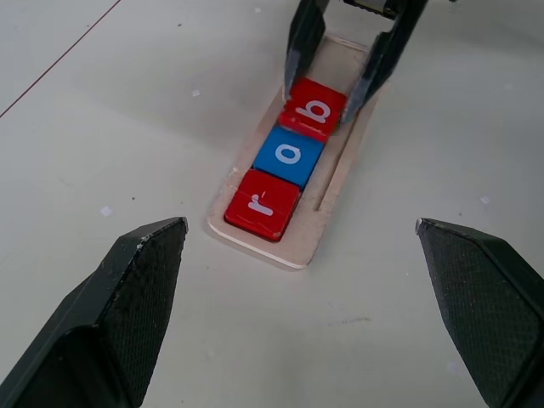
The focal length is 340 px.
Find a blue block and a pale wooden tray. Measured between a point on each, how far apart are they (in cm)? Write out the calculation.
Blue block: pixel (287, 155), depth ~ 19.1 cm
Pale wooden tray: pixel (338, 63), depth ~ 22.2 cm
Offset across the image ~ 7.5 cm
Depth offset = 22.2 - 19.1 = 3.1 cm
Straight-line distance = sqrt(offset across the image**2 + depth offset**2) = sqrt(7.5**2 + 3.1**2) = 8.1 cm
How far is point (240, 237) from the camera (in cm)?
17.4
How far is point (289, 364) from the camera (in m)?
0.151
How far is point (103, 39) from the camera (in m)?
0.233
